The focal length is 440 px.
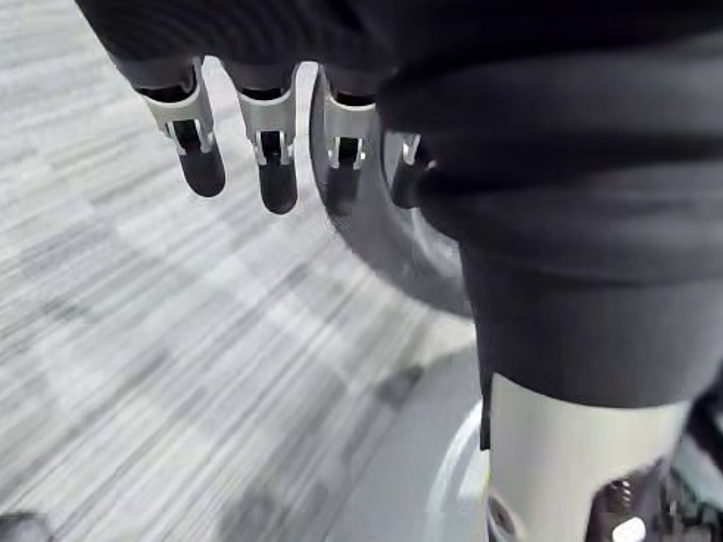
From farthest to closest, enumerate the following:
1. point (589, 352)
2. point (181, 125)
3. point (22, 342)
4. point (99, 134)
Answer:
point (99, 134) → point (22, 342) → point (181, 125) → point (589, 352)

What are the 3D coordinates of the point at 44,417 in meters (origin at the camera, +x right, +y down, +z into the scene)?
(-0.349, 0.161, 0.490)

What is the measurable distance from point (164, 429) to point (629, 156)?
601 millimetres

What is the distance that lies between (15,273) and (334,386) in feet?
1.46

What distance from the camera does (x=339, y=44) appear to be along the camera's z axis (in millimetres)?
70

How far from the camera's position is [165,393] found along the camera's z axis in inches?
22.11

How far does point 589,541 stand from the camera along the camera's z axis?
0.253 ft

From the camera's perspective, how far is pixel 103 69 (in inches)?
28.30

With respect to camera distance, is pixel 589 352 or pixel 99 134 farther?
pixel 99 134

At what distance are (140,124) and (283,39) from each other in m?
0.75

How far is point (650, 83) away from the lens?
0.144ft

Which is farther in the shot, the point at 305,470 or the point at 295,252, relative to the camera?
the point at 295,252

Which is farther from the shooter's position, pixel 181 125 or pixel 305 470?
pixel 305 470

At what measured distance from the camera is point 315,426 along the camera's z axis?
64.7 cm

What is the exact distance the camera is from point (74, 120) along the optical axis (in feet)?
2.14

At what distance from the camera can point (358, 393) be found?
0.71m

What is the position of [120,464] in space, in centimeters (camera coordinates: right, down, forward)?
(-27.6, 22.1, 50.8)

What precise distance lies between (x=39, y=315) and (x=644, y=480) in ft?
2.05

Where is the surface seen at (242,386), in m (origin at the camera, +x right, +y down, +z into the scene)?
(-0.166, 0.160, 0.616)

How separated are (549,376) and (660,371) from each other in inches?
0.55

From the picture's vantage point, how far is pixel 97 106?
0.69 metres

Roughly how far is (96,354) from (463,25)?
1.992 feet

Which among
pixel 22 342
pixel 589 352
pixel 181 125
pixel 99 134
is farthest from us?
pixel 99 134
